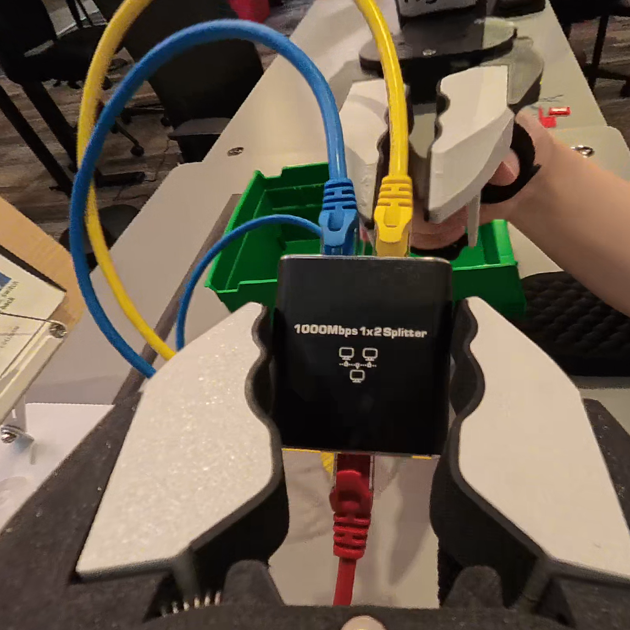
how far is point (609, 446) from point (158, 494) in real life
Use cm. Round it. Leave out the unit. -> 8
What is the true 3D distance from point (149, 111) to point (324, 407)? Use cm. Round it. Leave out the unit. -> 346
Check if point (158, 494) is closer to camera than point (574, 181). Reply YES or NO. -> YES
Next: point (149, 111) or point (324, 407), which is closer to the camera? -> point (324, 407)
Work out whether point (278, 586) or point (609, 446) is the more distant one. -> point (278, 586)
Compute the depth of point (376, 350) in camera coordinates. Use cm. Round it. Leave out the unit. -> 12
